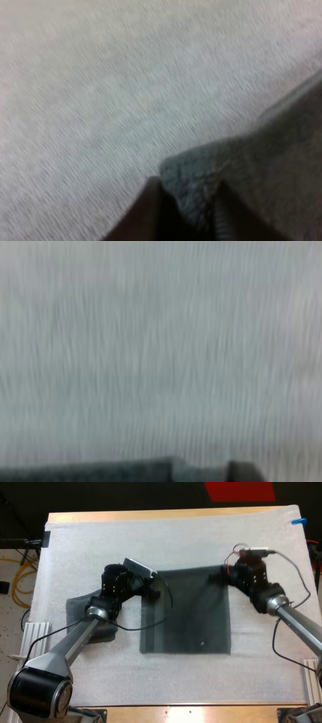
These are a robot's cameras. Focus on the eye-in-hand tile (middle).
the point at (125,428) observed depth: 23.8 cm
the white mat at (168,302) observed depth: 25.9 cm
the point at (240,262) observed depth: 25.7 cm
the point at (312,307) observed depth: 23.6 cm
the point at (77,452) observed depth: 24.0 cm
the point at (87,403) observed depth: 24.9 cm
